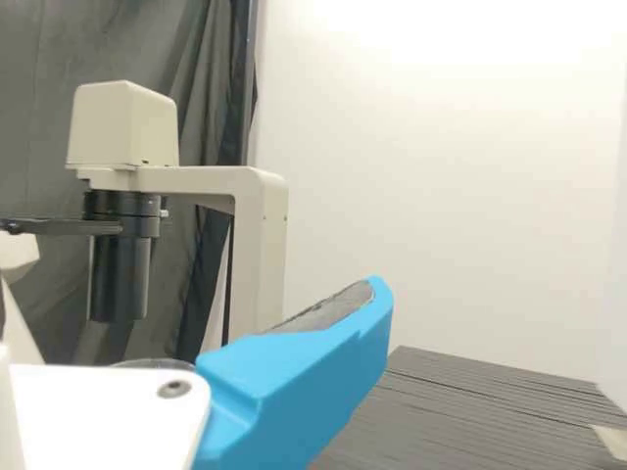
point-to-point distance the surface at (623, 321)–the surface at (615, 341): 1.2 in
distant one of the surface at (321, 290), the surface at (615, 341): The surface at (321, 290)
depth of the surface at (623, 321): 17.9 in
